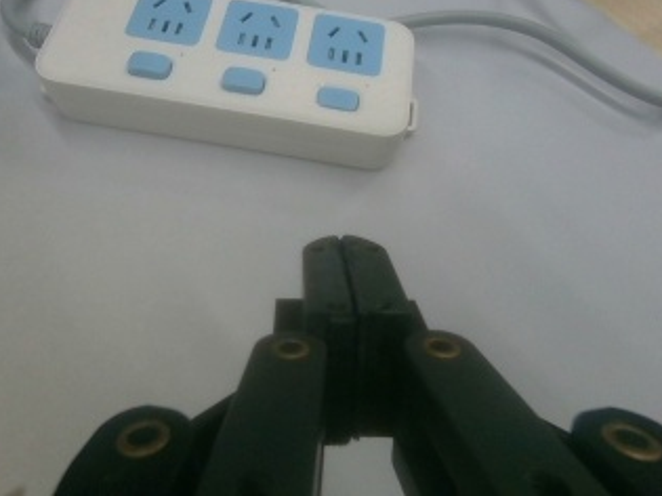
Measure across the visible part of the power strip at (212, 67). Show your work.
Real span ≈ 16.9 cm
Edge pixels: (46, 39), (415, 101)
Span in pixels = √((415 − 46)² + (101 − 39)²) = 374 px
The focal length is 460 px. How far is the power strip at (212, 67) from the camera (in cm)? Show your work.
Distance from the camera = focal length × real span / span in pixels = 460 × 16.9 / 374 = 20.8 cm
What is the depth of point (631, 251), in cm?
21.9
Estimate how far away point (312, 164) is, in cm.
22.3
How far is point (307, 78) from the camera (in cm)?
20.6
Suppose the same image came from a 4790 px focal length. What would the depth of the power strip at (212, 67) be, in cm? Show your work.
Distance from the camera = focal length × real span / span in pixels = 4790 × 16.9 / 374 = 216.4 cm
